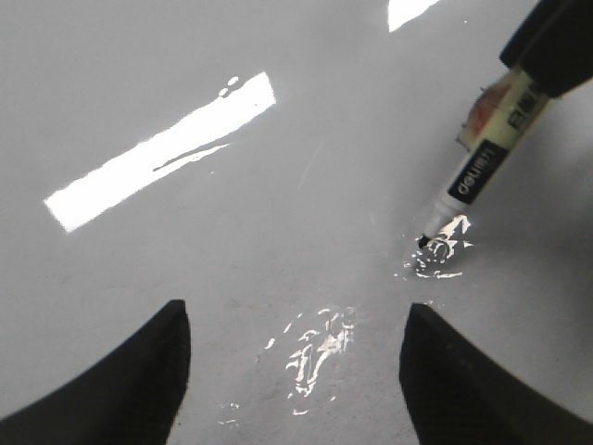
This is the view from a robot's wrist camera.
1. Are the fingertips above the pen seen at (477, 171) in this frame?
no
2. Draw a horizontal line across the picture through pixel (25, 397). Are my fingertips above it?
yes
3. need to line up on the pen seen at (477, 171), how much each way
7.9 centimetres to the right / 1.6 centimetres up
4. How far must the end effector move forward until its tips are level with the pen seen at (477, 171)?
9.0 centimetres
